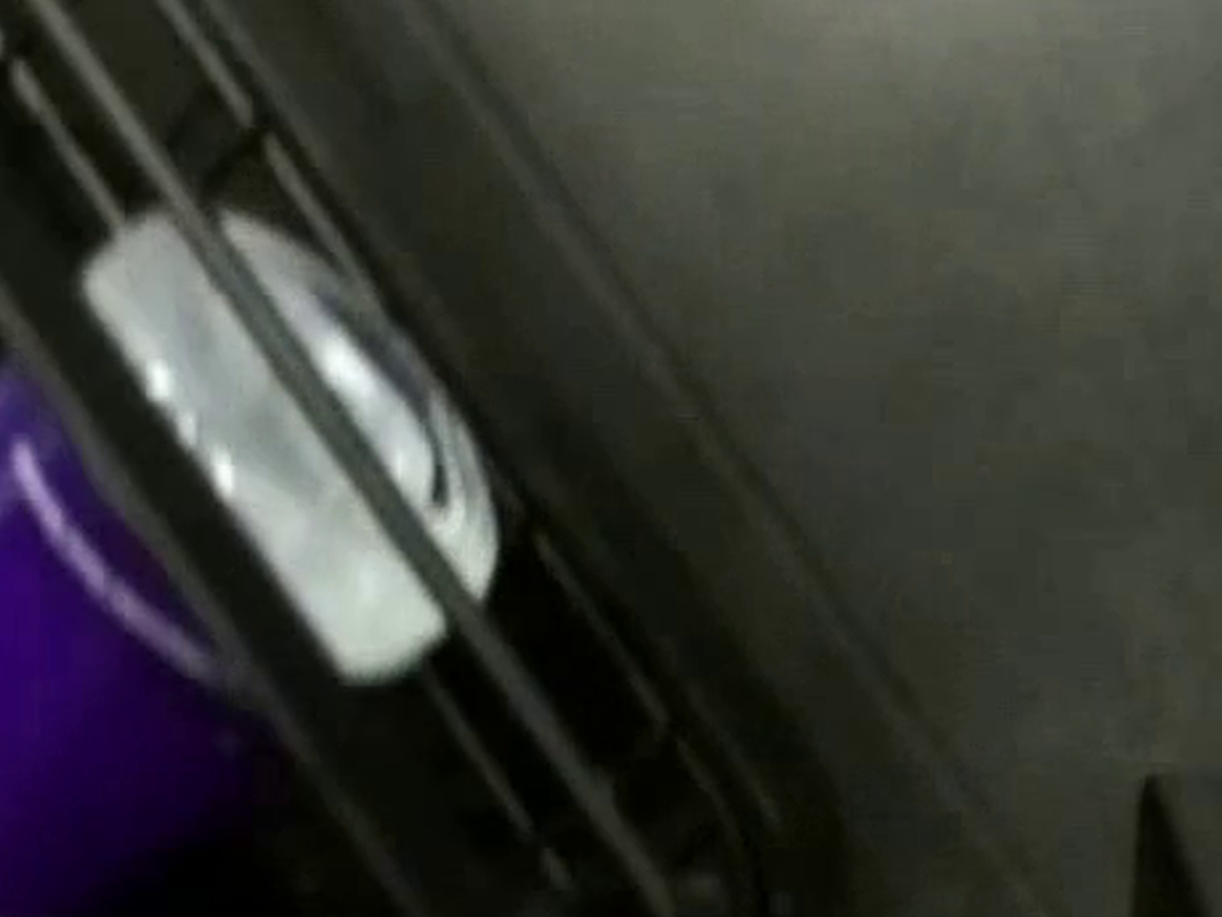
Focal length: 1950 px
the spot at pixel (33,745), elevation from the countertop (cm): 9.3
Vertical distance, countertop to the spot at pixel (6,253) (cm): 11.0
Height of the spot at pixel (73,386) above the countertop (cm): 11.1
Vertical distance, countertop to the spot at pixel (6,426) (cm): 9.6
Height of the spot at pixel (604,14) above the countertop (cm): 0.0
